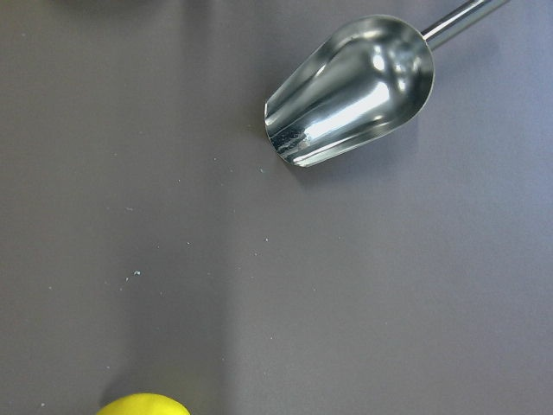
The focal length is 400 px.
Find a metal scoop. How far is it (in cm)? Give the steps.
Pixel: (365, 82)
Edge pixels: (346, 25), (421, 107)
Span in the image = √((421 - 346)² + (107 - 25)²) = 111 px
Real span ≈ 9.3 cm
Distance = focal length · real span / span in the image = 400 · 9.3 / 111 = 33.5 cm
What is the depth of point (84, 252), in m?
0.36
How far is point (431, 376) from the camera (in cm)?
35.1
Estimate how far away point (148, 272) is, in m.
0.36
